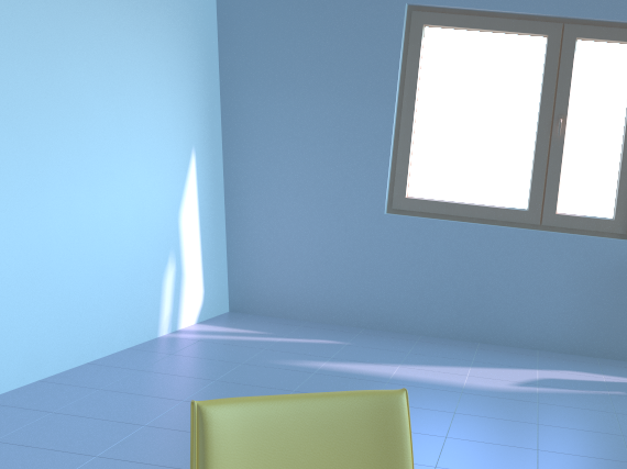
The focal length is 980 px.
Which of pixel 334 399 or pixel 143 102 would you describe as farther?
pixel 143 102

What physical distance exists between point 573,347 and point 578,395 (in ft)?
3.60

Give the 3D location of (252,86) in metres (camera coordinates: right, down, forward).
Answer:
(-0.37, -0.91, 6.02)

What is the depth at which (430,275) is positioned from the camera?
19.2 ft

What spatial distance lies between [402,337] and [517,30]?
1949 mm

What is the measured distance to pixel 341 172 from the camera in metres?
5.93

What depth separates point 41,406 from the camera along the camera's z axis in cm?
373

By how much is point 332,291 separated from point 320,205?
530 mm

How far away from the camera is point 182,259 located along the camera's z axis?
17.7ft

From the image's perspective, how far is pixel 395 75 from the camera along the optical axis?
582 cm

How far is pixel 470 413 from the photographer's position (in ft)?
13.5

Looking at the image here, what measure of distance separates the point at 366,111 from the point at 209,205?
109 cm

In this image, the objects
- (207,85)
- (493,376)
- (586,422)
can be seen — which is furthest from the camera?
(207,85)

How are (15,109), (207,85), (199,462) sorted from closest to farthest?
1. (199,462)
2. (15,109)
3. (207,85)

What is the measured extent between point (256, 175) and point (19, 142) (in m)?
2.39

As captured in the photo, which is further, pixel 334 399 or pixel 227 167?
pixel 227 167

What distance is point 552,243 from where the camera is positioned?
567 centimetres

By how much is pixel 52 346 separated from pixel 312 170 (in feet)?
7.41

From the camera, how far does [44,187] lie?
3.98 m

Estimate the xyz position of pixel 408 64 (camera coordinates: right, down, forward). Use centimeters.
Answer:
(57, -103, 585)

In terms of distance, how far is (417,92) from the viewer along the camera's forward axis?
19.2 ft

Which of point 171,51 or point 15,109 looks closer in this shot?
point 15,109

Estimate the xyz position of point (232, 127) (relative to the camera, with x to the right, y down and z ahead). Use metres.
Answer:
(-0.49, -0.65, 6.07)
